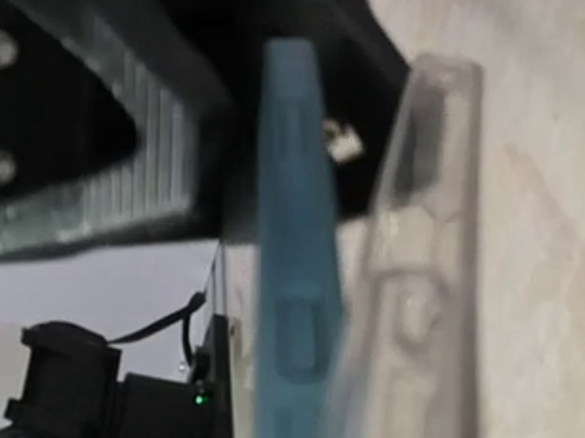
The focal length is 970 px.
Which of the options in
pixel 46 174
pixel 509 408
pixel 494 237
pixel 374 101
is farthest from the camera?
pixel 494 237

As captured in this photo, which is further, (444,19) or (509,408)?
(444,19)

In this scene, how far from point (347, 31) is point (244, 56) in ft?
0.13

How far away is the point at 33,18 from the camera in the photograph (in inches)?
5.93

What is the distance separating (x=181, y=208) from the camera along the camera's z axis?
12.4 centimetres

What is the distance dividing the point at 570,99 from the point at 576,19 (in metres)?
0.03

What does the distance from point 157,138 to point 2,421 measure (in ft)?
1.68

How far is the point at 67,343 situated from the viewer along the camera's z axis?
620mm

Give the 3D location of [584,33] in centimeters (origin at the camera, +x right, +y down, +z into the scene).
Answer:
(8.0, -5.1, 25.9)

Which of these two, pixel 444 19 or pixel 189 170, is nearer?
pixel 189 170

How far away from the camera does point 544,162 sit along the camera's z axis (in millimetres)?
267

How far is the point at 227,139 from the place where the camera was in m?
0.12

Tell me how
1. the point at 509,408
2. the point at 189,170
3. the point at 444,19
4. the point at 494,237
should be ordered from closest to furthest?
the point at 189,170, the point at 509,408, the point at 494,237, the point at 444,19

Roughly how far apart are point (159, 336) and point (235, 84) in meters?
0.73

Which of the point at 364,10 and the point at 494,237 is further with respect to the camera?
the point at 494,237

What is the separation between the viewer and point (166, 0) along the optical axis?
0.615 feet

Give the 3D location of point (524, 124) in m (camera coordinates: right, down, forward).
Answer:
(0.069, -0.028, 0.285)

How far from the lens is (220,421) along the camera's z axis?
0.62 m

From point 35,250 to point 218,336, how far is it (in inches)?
21.07

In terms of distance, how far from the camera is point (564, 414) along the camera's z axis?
0.23 m

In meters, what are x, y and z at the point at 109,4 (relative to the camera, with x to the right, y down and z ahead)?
(-0.027, -0.031, 0.139)

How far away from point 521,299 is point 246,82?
11.3 cm

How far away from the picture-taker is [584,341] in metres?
0.22
